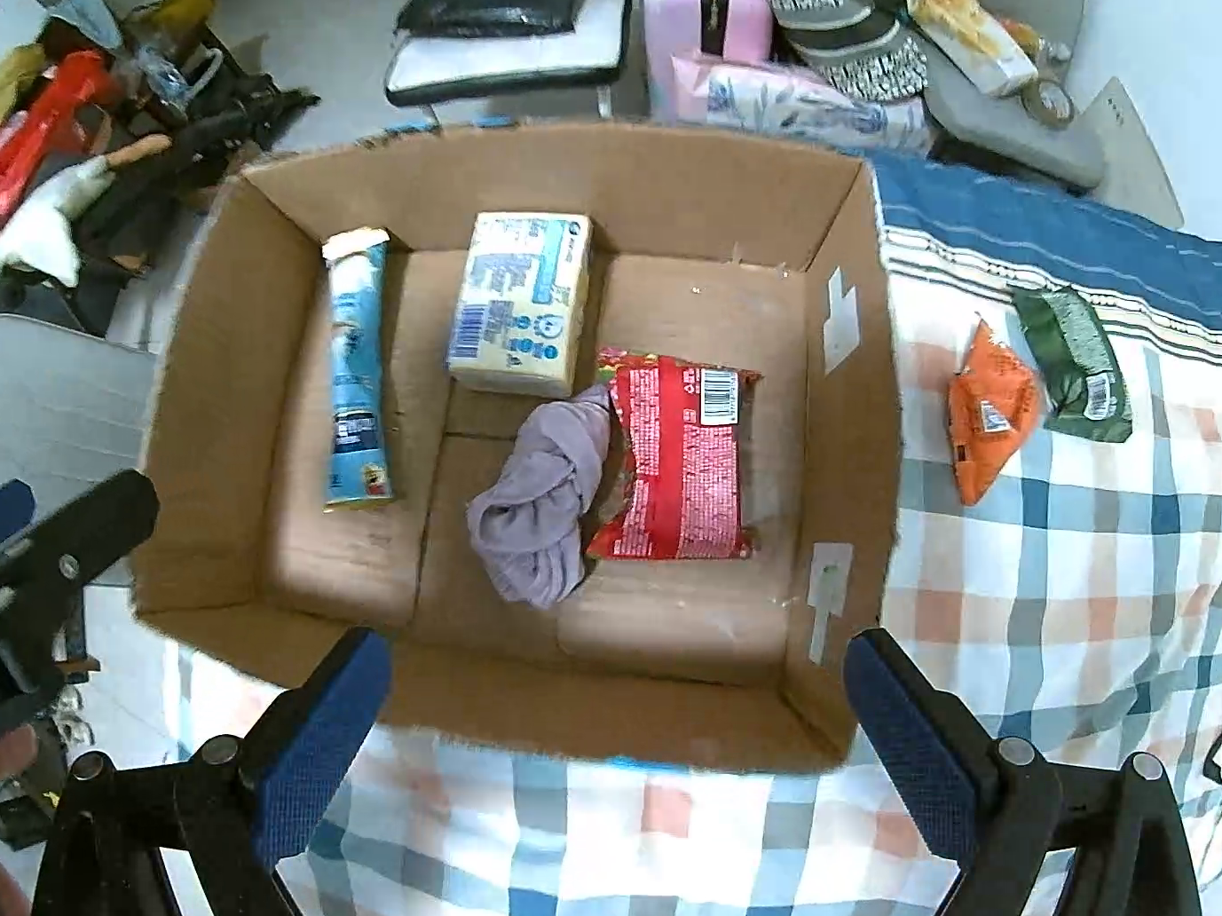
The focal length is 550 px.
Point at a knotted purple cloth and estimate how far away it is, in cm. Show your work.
Position in the image: (540, 494)
Opposite edges: (514, 601), (554, 401)
Apparent size = √((554 - 514)² + (601 - 401)²) = 204 px
Physical size ≈ 9.6 cm
Distance = focal length · physical size / apparent size = 550 · 9.6 / 204 = 25.9 cm
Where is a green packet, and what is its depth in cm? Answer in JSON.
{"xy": [1077, 366], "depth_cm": 23.9}
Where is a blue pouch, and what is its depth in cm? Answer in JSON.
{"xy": [356, 379], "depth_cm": 27.5}
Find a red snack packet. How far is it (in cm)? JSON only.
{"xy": [678, 459], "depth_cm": 25.1}
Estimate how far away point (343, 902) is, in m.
0.254
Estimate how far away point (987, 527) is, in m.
0.265
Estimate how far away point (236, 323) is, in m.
0.251
